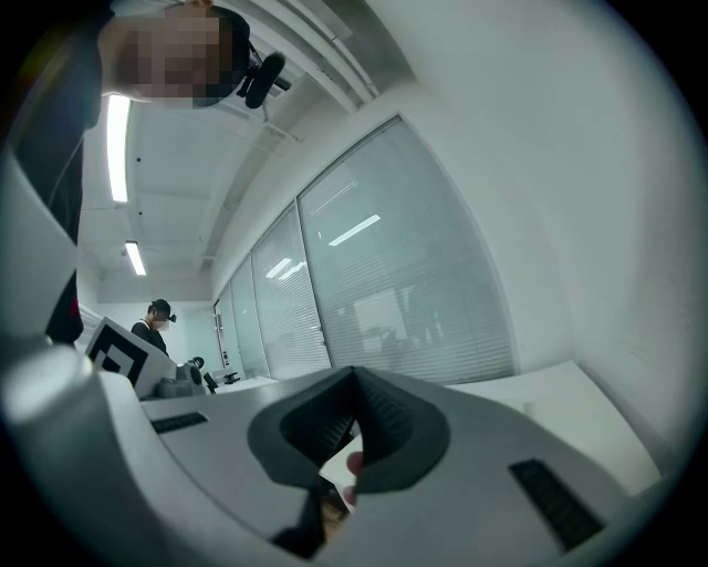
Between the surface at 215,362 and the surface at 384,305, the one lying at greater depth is the surface at 215,362.
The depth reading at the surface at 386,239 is 863 millimetres.
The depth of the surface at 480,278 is 607 millimetres.
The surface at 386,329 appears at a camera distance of 855 millimetres.
